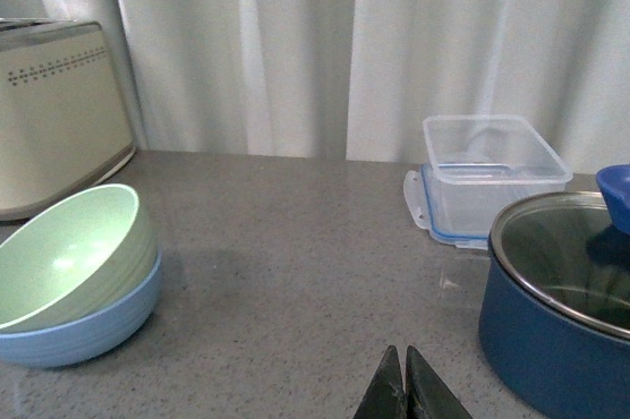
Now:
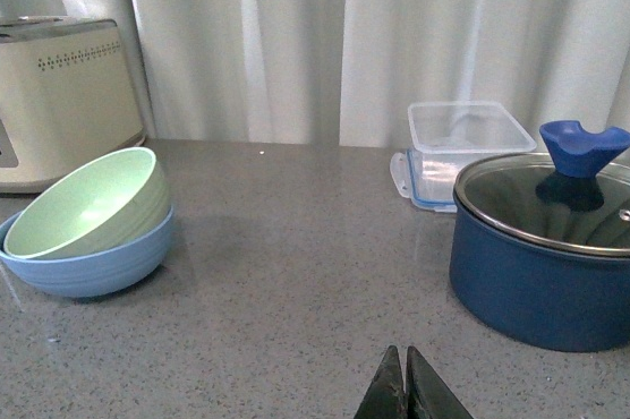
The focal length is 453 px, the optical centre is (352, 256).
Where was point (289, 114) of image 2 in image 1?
[292, 125]
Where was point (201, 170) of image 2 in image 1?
[195, 189]
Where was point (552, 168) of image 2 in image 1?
[602, 215]
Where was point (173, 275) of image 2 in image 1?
[162, 331]
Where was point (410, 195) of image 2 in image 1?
[428, 226]
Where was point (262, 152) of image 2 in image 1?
[262, 167]
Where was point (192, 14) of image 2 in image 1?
[185, 15]
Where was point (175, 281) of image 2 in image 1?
[163, 339]
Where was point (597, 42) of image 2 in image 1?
out of view
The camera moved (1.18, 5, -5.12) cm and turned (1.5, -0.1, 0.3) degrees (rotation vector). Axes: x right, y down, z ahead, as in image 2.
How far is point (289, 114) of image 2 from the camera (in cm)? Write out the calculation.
Same point in image 1: (292, 125)
Lens distortion: small
With the camera's turn undone = (292, 125) rotated by (-1.5, 0.1, -0.3) degrees = (293, 138)
Disparity in y = 138 - 114 = 24 px
Pixels from centre = 138 - 256 = -118 px
Depth = (focal length * move down - pixels from centre * move ahead) / disparity = (453 * 5 - (-118) * (-5.12)) / 24 = (2265 - 604.16) / 24 = 1660.84 / 24 = 69.2 cm
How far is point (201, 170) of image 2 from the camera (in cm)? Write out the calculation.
Same point in image 1: (195, 189)
Lens distortion: small
With the camera's turn undone = (195, 189) rotated by (-1.5, 0.1, -0.3) degrees = (196, 202)
Disparity in y = 202 - 170 = 32 px
Pixels from centre = 202 - 256 = -54 px
Depth = (focal length * move down - pixels from centre * move ahead) / disparity = (453 * 5 - (-54) * (-5.12)) / 32 = (2265 - 276.48) / 32 = 1988.52 / 32 = 62.1 cm
